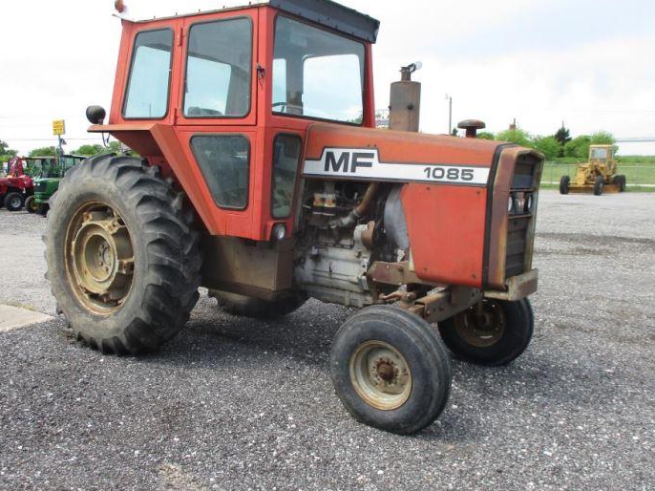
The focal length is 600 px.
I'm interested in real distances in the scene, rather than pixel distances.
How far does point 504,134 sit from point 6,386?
233 feet

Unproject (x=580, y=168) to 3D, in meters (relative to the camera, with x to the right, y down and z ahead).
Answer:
(11.73, -3.58, 28.34)

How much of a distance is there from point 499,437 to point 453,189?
144 cm

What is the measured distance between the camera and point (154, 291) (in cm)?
416

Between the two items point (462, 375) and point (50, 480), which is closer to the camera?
point (50, 480)

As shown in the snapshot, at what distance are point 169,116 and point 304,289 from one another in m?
1.64

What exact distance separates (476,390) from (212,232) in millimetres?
2141

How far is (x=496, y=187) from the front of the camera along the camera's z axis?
11.4ft

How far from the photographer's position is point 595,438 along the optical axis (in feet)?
11.3

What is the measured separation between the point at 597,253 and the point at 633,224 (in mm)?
5385

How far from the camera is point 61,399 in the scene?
368 cm

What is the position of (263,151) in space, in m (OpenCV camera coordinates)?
(-0.43, -0.62, 3.96)

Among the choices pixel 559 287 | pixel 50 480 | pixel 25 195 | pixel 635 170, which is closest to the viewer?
pixel 50 480

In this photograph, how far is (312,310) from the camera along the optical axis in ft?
19.8

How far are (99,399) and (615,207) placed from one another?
19415 millimetres

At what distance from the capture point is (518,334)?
443 centimetres

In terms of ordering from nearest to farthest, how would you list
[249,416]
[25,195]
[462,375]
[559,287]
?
[249,416]
[462,375]
[559,287]
[25,195]

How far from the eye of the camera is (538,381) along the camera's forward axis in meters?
4.30

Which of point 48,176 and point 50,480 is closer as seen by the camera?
point 50,480

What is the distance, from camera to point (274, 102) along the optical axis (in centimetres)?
407

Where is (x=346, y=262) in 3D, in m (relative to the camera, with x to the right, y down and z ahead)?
(0.13, 0.12, 4.30)

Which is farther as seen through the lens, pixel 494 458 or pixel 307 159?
pixel 307 159

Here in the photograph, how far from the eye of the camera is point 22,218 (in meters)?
17.2
